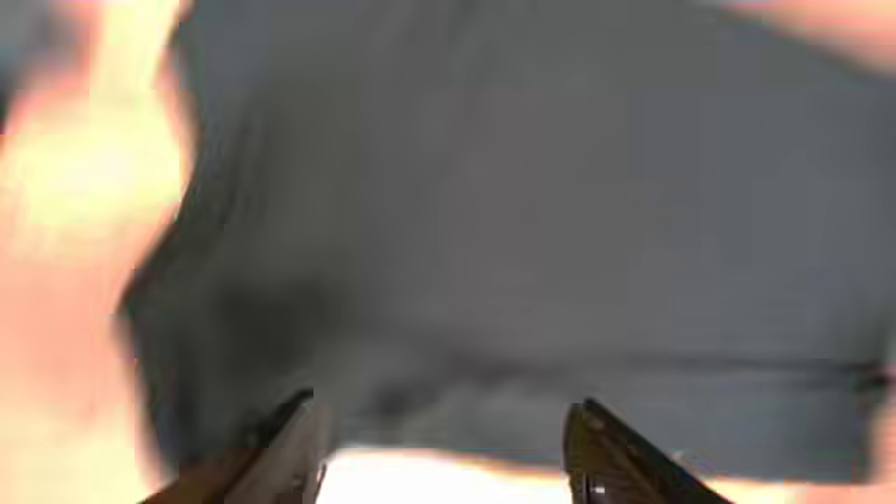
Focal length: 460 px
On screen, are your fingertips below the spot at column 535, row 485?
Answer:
no
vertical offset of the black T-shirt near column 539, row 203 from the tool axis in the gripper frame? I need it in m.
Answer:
down 0.03 m
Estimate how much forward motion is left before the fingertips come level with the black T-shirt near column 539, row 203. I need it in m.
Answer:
0.21 m
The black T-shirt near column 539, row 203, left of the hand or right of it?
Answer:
right
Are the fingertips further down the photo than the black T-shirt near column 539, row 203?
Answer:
yes
